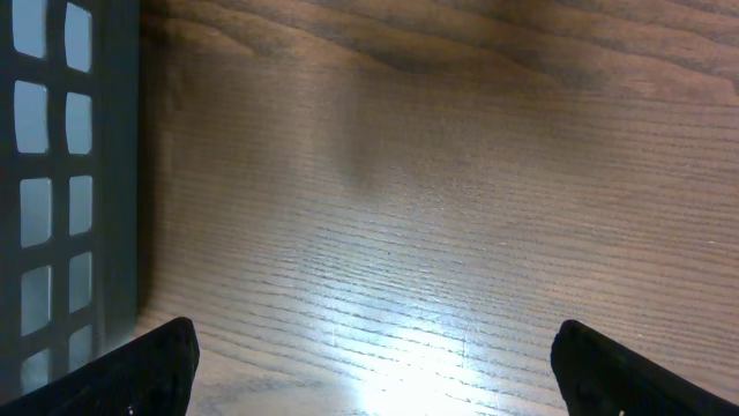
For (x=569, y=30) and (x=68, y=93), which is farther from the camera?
(x=569, y=30)

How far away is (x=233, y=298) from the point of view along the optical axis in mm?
223

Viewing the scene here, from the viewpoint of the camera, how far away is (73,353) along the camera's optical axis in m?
0.176

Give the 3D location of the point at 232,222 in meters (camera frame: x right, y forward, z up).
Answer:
(-0.081, 0.218, -0.008)

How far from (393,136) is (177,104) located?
0.413 feet

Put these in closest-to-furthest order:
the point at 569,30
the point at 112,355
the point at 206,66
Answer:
the point at 112,355, the point at 569,30, the point at 206,66

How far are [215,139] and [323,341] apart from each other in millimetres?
132

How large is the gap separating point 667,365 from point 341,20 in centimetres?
25.0

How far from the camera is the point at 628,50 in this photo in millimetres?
181

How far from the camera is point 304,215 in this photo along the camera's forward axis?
212 mm

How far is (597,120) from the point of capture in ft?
0.612

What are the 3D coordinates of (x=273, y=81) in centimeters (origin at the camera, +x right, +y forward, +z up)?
(-5.5, 20.6, 7.0)

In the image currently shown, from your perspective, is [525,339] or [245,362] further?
[245,362]

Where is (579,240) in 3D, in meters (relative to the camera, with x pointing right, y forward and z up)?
(0.108, 0.194, -0.017)

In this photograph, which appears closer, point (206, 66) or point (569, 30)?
point (569, 30)

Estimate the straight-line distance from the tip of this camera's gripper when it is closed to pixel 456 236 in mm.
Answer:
118

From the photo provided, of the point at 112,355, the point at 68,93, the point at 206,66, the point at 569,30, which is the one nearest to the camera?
the point at 112,355

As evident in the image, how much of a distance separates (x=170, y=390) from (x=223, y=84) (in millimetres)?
170

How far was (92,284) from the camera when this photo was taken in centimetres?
18.3

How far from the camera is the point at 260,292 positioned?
22.1 cm

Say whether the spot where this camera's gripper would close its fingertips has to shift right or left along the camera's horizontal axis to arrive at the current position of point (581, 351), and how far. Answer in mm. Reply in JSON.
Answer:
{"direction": "right", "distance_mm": 48}

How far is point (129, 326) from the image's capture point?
22.7 cm

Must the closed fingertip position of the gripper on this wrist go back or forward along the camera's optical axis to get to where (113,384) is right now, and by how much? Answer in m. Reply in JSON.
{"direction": "back", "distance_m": 0.027}

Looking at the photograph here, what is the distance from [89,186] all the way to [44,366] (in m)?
0.080

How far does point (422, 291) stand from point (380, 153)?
0.080 metres

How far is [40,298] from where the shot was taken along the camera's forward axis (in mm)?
153

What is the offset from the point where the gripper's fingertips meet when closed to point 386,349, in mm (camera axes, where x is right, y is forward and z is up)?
(9, 119, -47)
